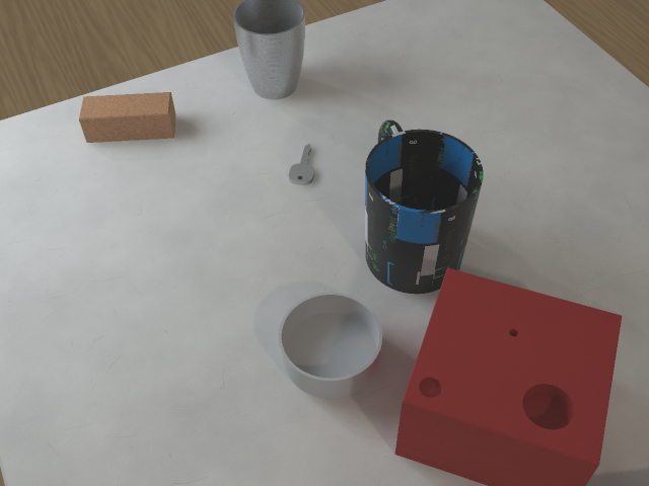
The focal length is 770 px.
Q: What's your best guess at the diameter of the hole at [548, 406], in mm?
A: 26 millimetres
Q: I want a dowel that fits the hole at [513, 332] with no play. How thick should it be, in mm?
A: 5 millimetres
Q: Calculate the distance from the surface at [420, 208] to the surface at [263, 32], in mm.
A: 213 millimetres
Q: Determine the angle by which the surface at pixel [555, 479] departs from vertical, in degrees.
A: 0 deg
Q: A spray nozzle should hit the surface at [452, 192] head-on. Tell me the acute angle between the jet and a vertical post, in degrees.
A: 88 deg
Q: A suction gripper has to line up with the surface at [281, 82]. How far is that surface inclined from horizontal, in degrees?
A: 79 deg
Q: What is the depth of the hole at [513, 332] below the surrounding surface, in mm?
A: 5 millimetres
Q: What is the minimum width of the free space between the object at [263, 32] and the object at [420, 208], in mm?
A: 113 millimetres
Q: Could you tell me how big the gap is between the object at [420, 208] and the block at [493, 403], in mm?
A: 26 millimetres
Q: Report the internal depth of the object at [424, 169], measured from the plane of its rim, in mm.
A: 79 millimetres
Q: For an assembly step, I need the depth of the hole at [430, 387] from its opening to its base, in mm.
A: 3 millimetres
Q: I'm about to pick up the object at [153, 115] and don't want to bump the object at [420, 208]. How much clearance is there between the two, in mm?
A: 166 millimetres
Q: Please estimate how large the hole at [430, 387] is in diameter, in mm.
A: 12 millimetres
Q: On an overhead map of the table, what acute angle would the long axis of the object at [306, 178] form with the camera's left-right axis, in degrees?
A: 80 deg
